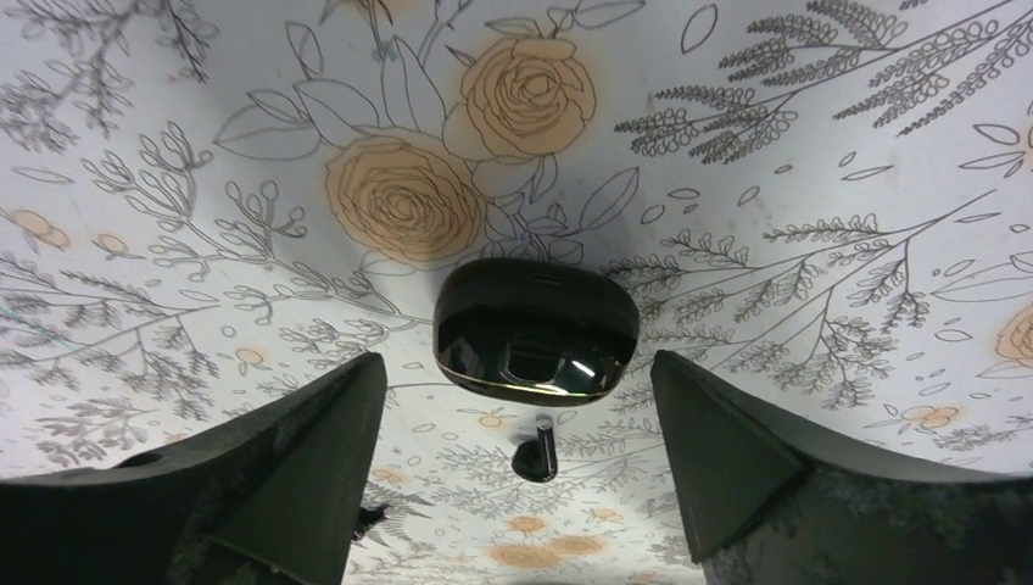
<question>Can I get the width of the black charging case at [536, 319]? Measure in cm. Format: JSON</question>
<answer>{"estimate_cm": 5.0}</answer>
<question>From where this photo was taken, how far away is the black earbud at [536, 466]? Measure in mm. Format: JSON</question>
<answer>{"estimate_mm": 204}</answer>
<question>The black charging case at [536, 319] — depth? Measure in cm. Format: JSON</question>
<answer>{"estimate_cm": 12.5}</answer>
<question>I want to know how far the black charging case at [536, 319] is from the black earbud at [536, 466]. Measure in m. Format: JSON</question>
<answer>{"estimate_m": 0.099}</answer>
